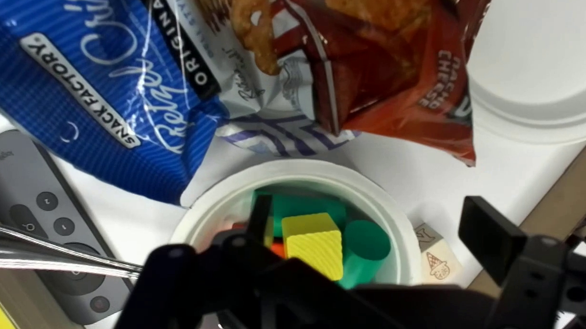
1. Give me the range from the camera to the yellow block at (314, 246). I need it in cm.
19.1
2. I'd like the distance from the camera to the surface at (510, 310). I need it in cm.
7.5
3. camera to the white plate at (539, 59) distance pls
I need it in cm.
25.4
4. Give me the difference in range between the surface at (102, 58) and the surface at (509, 291), the first being farther. I need it in cm.
6.3
5. If you measured straight from the yellow block at (314, 246) to the white plate at (539, 59) with a ruler, what would you get, in cm?
21.7
